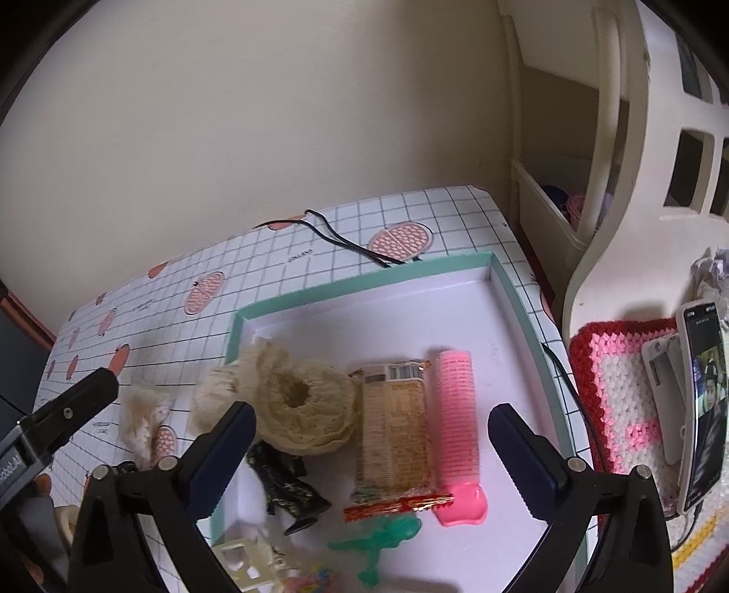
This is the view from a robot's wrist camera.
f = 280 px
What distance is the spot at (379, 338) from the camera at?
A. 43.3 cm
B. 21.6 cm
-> B. 21.6 cm
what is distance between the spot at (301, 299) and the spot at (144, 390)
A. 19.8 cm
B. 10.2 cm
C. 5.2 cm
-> A. 19.8 cm
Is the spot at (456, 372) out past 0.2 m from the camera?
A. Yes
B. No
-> B. No
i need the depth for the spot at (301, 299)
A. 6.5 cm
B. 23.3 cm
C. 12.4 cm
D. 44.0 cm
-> B. 23.3 cm
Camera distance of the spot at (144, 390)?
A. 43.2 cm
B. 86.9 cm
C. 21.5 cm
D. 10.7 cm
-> C. 21.5 cm
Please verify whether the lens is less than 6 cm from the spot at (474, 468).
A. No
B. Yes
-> A. No
